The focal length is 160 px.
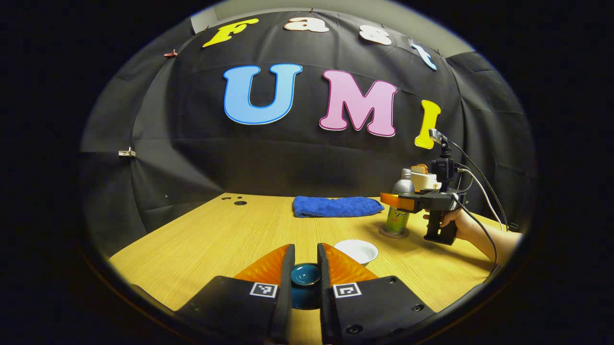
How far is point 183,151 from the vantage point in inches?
21.67

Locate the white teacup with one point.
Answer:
[357, 249]

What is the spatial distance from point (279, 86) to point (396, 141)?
0.60m

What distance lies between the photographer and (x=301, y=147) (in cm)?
62.1

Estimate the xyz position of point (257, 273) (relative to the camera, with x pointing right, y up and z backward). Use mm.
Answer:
(-31, -70, -75)

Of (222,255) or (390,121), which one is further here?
(390,121)

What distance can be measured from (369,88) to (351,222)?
64.2cm

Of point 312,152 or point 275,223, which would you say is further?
point 312,152

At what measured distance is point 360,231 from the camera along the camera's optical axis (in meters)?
0.39

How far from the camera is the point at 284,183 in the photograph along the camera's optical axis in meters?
0.67

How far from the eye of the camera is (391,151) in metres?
0.65

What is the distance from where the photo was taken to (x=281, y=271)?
0.08 m

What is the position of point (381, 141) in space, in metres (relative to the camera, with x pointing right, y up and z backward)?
(0.348, 0.182, -0.633)

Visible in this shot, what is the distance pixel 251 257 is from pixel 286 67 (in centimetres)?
75.2

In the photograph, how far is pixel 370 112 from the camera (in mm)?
584

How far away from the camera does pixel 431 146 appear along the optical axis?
64.6 cm

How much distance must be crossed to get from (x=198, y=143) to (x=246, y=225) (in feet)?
1.58

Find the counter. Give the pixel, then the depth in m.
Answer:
(201, 239), 0.277 m

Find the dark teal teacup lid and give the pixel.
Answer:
(305, 275)

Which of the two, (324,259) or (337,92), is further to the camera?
(337,92)
